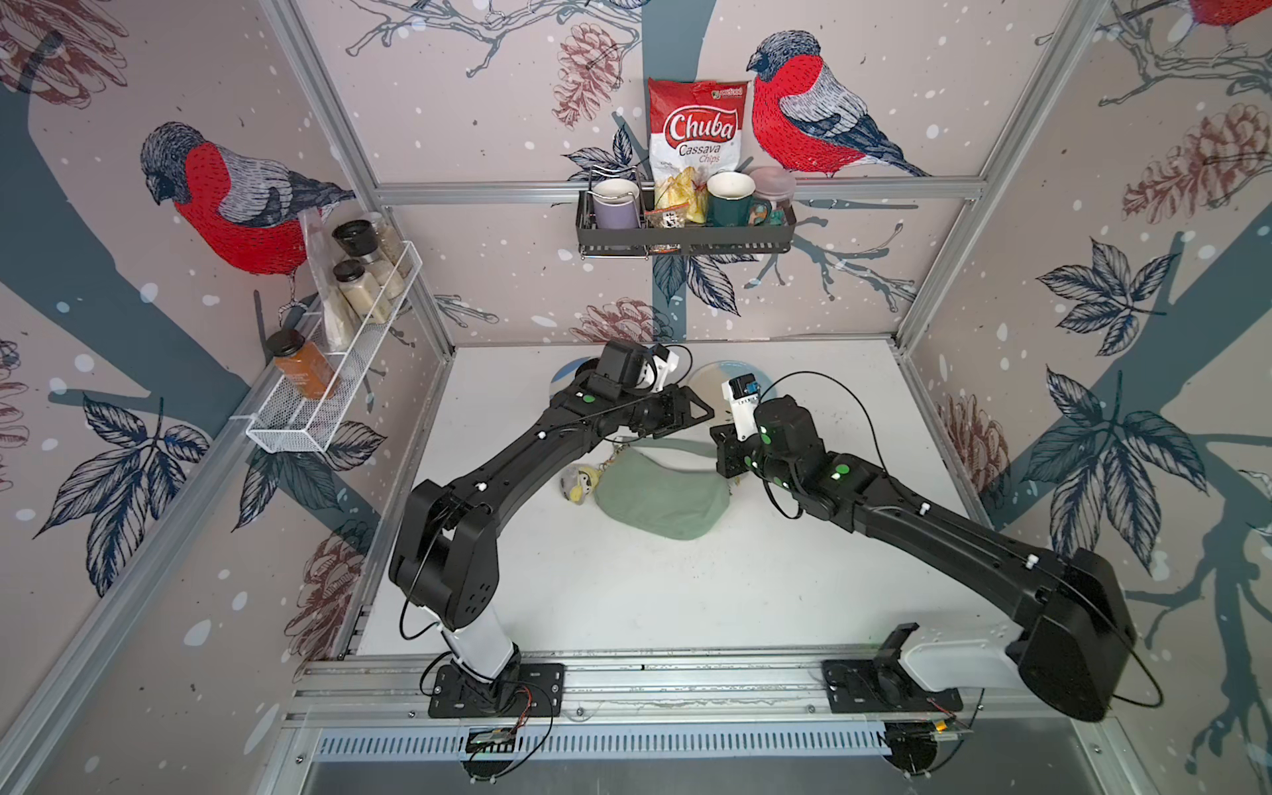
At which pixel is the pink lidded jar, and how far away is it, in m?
(776, 186), 0.860 m
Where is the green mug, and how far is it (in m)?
(732, 198), 0.812 m
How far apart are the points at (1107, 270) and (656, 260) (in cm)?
79.7
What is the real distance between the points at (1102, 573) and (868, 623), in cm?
45.4
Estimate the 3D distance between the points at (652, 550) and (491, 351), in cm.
67.6
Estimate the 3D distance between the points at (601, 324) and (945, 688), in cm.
97.2
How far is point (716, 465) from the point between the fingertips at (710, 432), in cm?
9.0
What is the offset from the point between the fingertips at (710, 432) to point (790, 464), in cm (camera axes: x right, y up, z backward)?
7.3, -1.8, 20.9
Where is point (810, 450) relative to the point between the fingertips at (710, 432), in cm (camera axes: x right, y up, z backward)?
10.0, -0.2, 20.2
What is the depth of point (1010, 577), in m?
0.44
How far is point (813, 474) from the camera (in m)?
0.61
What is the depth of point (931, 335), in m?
1.18
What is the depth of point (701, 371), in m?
1.17
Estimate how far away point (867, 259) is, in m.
1.14
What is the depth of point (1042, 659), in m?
0.42
